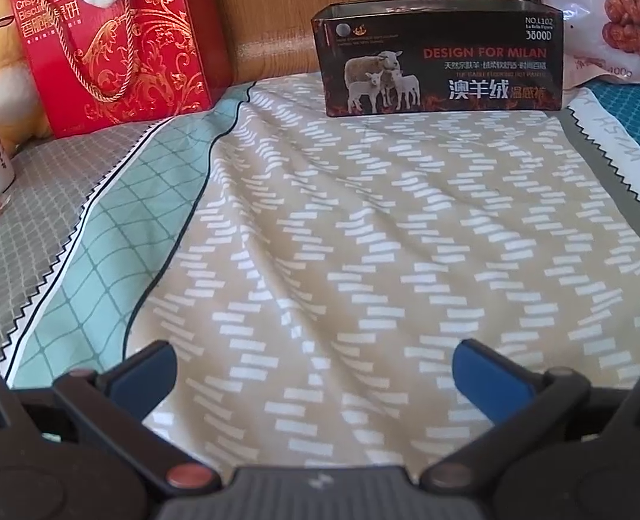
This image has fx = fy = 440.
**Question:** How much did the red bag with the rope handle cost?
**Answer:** The photo can't tell us what the red bag cost.

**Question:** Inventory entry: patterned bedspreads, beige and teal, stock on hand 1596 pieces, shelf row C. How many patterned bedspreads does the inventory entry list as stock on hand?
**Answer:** The entry lists 1596 pieces in stock.

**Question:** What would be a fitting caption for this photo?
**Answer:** Gripper facing packages on a patterned cloth

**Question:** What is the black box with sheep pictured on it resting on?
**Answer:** It is resting on a patterned cloth with a beige middle section.

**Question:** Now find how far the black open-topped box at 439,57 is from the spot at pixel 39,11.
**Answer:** 16.1 inches

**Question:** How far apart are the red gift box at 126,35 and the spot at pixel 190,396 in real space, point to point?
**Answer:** 14.8 inches

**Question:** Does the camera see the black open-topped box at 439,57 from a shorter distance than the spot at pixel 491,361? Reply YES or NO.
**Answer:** NO

